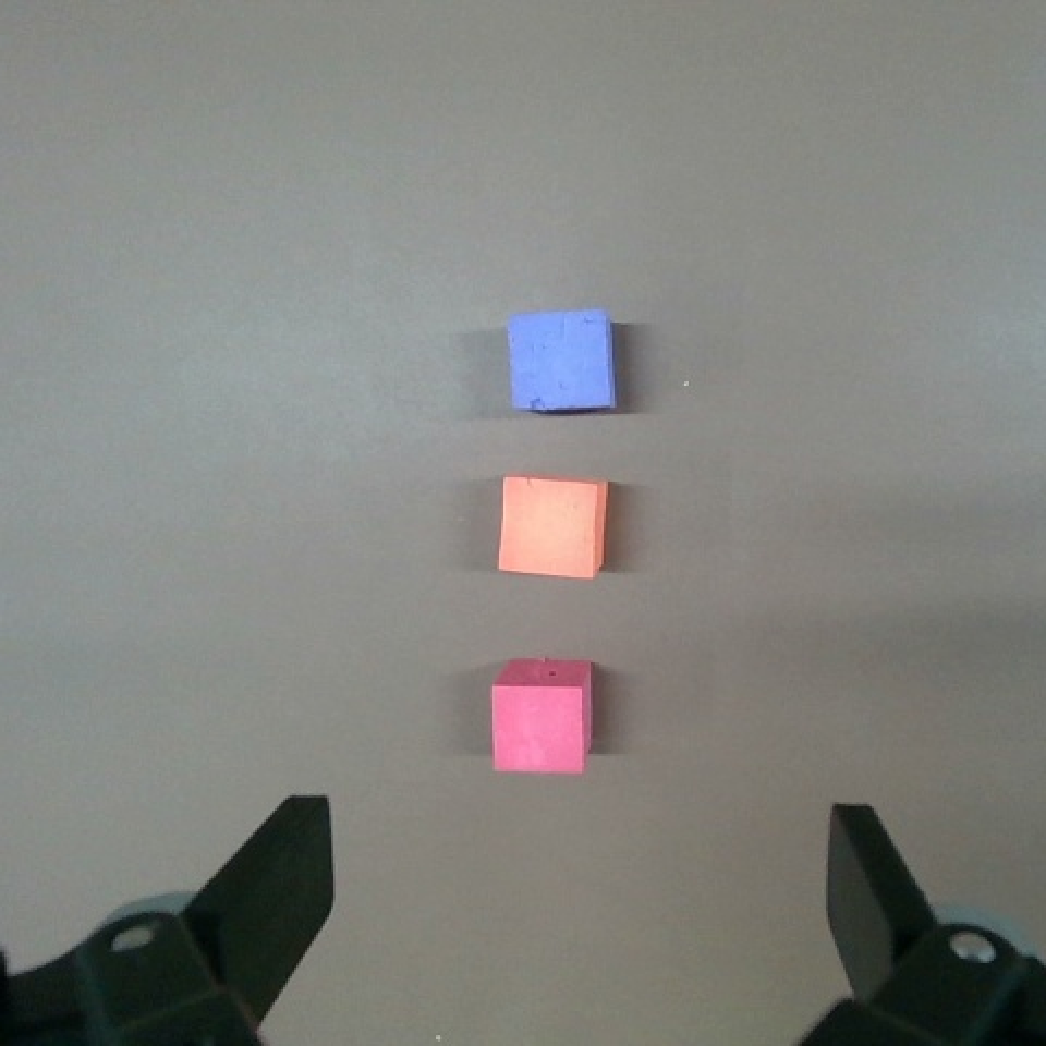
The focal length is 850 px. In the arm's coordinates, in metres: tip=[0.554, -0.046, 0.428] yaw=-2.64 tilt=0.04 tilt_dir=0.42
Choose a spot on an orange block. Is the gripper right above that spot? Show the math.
Orange block: pixel (552, 517)
Where the gripper would land: (645, 568)
Error right in the picture ≈ -0.055 m
Error up in the picture ≈ 0.041 m
Picture right, in the arm's axes = (cos(yaw), sin(yaw)) = (cos(-2.64), sin(-2.64)) = (-0.877, -0.481)
Picture up, in the arm's axes = (-sin(yaw), cos(yaw)) = (0.481, -0.877)
Move = error right * picture right + error up * picture up = -0.055 * (-0.877, -0.481) + 0.041 * (0.481, -0.877) = (0.068, -0.010) m
Goal = tip + move = (0.554, -0.046) + (0.068, -0.010) = (0.622, -0.056) m
Distance to move = sqrt(0.068^2 + (-0.010)^2) = 0.069 m
Lined up (within 0.02 m)? 0.069 >= 0.02, so no
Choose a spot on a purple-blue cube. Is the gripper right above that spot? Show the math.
Purple-blue cube: pixel (563, 349)
Where the gripper would land: (645, 568)
Error right in the picture ≈ -0.045 m
Error up in the picture ≈ 0.144 m
Picture right, in the arm's axes = (cos(yaw), sin(yaw)) = (cos(-2.64), sin(-2.64)) = (-0.877, -0.481)
Picture up, in the arm's axes = (-sin(yaw), cos(yaw)) = (0.481, -0.877)
Move = error right * picture right + error up * picture up = -0.045 * (-0.877, -0.481) + 0.144 * (0.481, -0.877) = (0.109, -0.105) m
Goal = tip + move = (0.554, -0.046) + (0.109, -0.105) = (0.663, -0.151) m
Distance to move = sqrt(0.109^2 + (-0.105)^2) = 0.151 m
Lined up (within 0.02 m)? 0.151 >= 0.02, so no
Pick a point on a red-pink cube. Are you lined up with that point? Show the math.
Red-pink cube: pixel (543, 702)
Where the gripper would land: (645, 568)
Error right in the picture ≈ -0.066 m
Error up in the picture ≈ -0.080 m
Picture right, in the arm's axes = (cos(yaw), sin(yaw)) = (cos(-2.64), sin(-2.64)) = (-0.877, -0.481)
Picture up, in the arm's axes = (-sin(yaw), cos(yaw)) = (0.481, -0.877)
Move = error right * picture right + error up * picture up = -0.066 * (-0.877, -0.481) + (-0.080) * (0.481, -0.877) = (0.019, 0.102) m
Goal = tip + move = (0.554, -0.046) + (0.019, 0.102) = (0.573, 0.056) m
Distance to move = sqrt(0.019^2 + 0.102^2) = 0.104 m
Lined up (within 0.02 m)? 0.104 >= 0.02, so no
